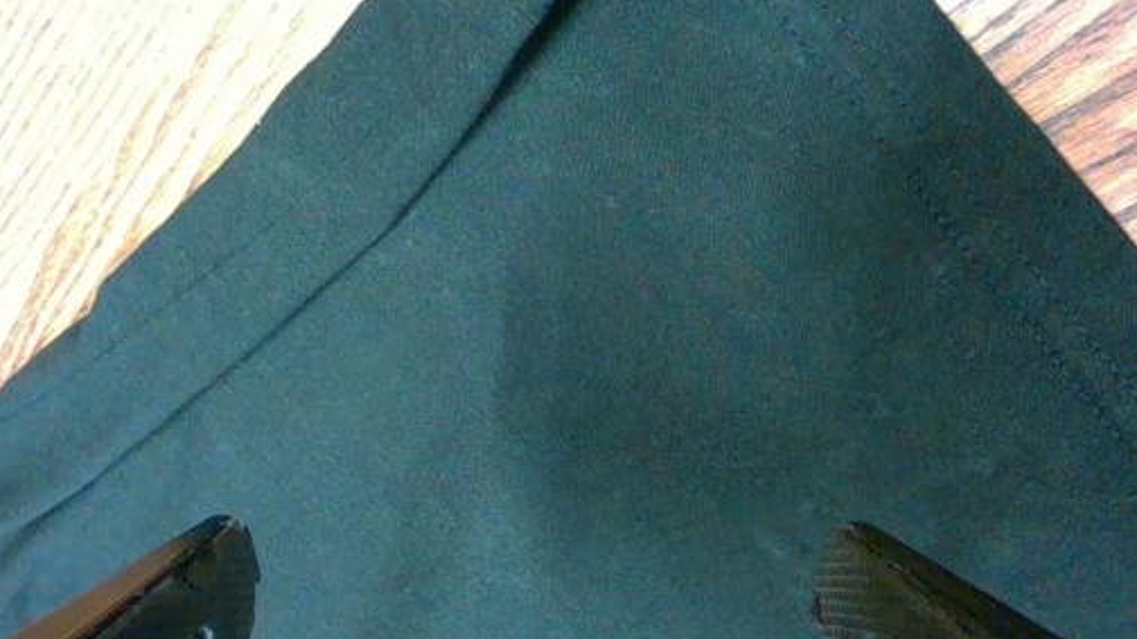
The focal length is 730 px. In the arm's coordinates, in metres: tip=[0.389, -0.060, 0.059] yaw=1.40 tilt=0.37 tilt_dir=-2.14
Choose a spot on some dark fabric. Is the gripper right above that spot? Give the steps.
Dark fabric: pixel (644, 283)
Going straight down, the gripper lands at: (643, 372)
Offset right in the picture ~ 0.000 m
Offset up in the picture ~ 0.019 m
Picture right, in the arm's axes = (cos(yaw), sin(yaw)) = (cos(1.40), sin(1.40)) = (0.170, 0.985)
Picture up, in the arm's axes = (-sin(yaw), cos(yaw)) = (-0.985, 0.170)
Move = offset right * picture right + offset up * picture up = 0.000 * (0.170, 0.985) + 0.019 * (-0.985, 0.170) = (-0.019, 0.003) m
New position = tip + move = (0.389, -0.060) + (-0.019, 0.003) = (0.370, -0.057) m
Distance to move = sqrt((-0.019)**2 + 0.003**2) = 0.019 m
Lined up (within 0.02 m)? 0.019 < 0.02, so yes
